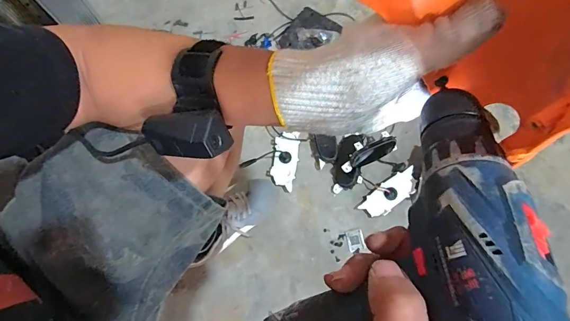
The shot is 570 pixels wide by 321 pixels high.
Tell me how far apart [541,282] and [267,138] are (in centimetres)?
71.3

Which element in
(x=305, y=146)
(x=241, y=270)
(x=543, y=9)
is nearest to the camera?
(x=543, y=9)

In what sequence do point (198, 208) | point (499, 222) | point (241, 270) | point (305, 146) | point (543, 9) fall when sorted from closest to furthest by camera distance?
point (499, 222), point (543, 9), point (198, 208), point (241, 270), point (305, 146)

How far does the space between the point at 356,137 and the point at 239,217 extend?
1.066 ft

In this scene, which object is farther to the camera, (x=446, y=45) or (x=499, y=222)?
(x=446, y=45)

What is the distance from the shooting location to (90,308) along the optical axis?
377mm

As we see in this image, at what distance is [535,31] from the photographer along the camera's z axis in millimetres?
211

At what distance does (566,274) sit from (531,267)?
0.804 metres

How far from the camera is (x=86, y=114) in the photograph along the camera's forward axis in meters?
0.309

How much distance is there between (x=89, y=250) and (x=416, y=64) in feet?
1.189

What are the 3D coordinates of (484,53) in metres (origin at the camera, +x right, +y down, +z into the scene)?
(0.135, -0.072, 0.233)

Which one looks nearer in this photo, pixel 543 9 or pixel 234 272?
pixel 543 9

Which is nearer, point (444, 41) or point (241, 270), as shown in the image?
point (444, 41)

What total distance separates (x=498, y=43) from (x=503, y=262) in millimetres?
153

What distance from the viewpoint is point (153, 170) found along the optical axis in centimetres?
35.1

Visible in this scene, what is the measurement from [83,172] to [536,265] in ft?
1.226

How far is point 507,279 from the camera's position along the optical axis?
0.138 meters

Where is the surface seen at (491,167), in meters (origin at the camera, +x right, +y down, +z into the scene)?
(0.105, 0.003, 0.174)

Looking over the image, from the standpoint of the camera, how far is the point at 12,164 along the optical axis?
0.365 meters

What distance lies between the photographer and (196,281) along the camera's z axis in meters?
0.751

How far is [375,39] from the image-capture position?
0.214 m

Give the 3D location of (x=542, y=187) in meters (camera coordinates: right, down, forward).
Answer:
(0.576, 0.061, 0.768)

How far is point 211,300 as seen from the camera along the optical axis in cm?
74.0
